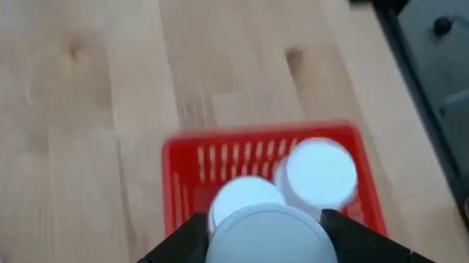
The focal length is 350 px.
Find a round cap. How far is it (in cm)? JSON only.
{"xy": [320, 167], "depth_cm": 17.3}
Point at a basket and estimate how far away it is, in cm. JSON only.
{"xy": [211, 156], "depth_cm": 20.6}
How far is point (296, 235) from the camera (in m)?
0.09
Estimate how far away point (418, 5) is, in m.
1.41
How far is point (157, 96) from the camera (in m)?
0.27
